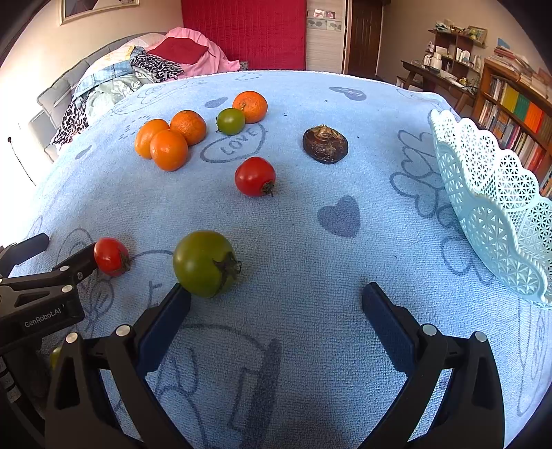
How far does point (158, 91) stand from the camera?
33.6 cm

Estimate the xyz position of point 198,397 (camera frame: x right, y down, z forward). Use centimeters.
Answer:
(-3.9, 8.7, 7.8)

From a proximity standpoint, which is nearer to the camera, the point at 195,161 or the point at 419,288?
the point at 419,288

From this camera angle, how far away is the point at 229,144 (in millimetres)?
196

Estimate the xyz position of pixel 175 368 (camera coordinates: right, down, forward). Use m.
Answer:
(-0.052, 0.076, 0.086)

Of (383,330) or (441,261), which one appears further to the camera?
(441,261)

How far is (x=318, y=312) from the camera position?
105mm

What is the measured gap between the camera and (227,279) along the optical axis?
0.100m

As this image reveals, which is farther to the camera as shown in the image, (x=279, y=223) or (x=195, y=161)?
(x=195, y=161)

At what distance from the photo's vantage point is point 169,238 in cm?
13.4

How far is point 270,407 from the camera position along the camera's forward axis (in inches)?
2.98

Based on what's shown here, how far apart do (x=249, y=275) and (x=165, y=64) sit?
148.6 cm

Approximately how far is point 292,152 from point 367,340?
0.526 feet

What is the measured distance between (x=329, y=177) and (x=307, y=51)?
3259 mm

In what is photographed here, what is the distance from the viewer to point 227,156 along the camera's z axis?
185 millimetres

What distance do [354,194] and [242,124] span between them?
13.1 cm

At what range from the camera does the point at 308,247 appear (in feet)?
0.420

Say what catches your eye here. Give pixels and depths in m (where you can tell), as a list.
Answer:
- small green tomato [230, 121]: 0.191 m
- big green tomato [205, 263]: 0.093 m
- red tomato [110, 256]: 0.105 m
- white lace basket [490, 193]
- dark brown fruit [324, 144]: 0.162 m
